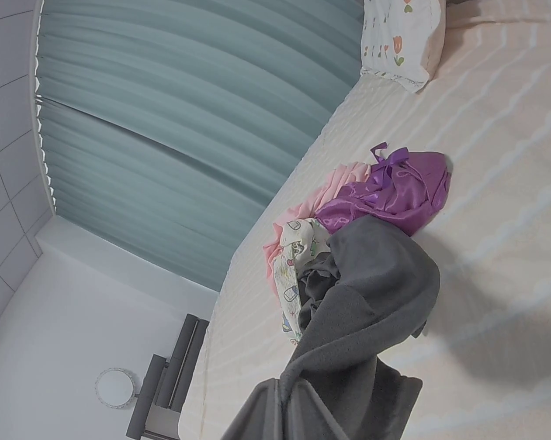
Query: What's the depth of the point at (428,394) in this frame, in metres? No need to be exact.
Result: 0.15
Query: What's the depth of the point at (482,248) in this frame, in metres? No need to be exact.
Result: 0.19
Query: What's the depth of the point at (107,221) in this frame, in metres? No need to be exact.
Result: 2.42
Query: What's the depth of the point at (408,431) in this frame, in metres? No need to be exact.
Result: 0.14
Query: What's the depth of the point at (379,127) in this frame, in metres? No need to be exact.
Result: 0.57
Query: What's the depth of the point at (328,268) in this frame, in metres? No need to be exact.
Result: 0.38
